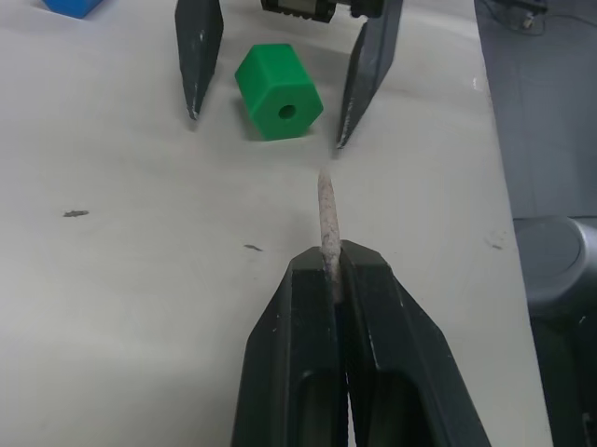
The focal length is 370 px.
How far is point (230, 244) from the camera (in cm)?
13.0
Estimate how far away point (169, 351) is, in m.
0.107
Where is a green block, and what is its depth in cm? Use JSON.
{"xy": [278, 92], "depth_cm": 14.3}
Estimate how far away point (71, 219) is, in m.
0.125
